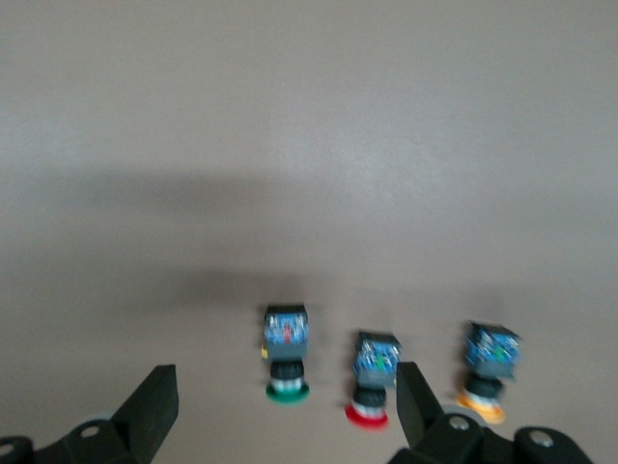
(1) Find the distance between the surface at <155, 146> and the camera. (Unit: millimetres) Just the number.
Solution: 307
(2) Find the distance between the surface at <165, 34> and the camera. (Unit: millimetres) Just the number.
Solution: 293
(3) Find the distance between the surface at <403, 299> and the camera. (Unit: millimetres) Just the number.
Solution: 337
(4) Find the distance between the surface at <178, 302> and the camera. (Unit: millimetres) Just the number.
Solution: 328
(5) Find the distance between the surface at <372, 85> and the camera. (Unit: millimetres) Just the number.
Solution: 306
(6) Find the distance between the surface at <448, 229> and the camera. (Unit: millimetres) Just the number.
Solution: 328
